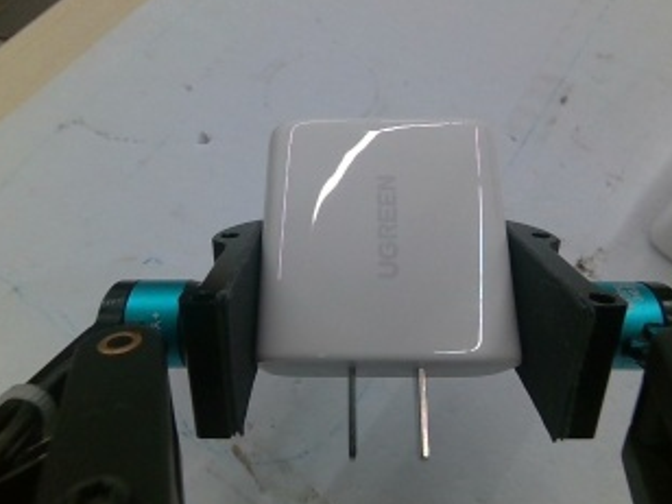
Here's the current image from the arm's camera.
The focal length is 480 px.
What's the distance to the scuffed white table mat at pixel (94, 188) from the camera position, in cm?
20.0
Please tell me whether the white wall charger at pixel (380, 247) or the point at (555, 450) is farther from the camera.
point at (555, 450)
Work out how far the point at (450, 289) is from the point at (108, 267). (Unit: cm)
14.7
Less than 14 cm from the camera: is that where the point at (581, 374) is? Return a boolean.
True
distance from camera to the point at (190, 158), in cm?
20.2
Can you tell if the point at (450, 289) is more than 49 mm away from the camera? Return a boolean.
True
